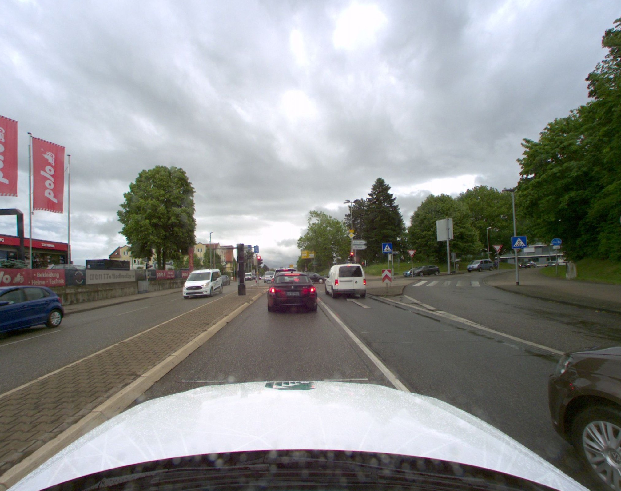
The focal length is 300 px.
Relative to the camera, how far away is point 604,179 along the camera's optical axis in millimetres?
21148

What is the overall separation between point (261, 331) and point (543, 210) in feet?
99.5

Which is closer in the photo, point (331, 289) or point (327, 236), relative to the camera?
point (331, 289)

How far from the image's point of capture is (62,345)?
20.7 ft

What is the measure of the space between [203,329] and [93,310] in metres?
11.1

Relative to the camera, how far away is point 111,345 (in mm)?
6011

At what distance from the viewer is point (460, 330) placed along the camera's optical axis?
7.37 m

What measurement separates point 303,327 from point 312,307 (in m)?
3.10

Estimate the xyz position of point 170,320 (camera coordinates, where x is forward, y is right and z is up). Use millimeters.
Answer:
(9324, -4635, -2440)

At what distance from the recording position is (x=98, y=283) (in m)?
18.9

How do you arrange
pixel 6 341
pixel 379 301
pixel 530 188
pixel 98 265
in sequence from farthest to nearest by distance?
1. pixel 98 265
2. pixel 530 188
3. pixel 379 301
4. pixel 6 341

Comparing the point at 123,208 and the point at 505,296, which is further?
the point at 123,208

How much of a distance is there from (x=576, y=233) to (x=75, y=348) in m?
37.6

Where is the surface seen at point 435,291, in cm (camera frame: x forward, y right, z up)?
(1854, 744, -279)

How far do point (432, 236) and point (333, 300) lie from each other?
4751 cm

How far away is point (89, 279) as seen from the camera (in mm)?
18072

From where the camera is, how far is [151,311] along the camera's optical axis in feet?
39.9

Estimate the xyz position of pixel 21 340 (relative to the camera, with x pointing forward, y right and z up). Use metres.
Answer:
(7.05, -7.57, -2.45)

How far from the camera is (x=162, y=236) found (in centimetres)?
3974

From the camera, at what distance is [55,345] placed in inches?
242

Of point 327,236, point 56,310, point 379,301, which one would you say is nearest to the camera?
point 56,310

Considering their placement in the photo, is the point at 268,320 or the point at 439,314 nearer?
the point at 268,320

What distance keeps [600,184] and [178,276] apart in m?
37.3
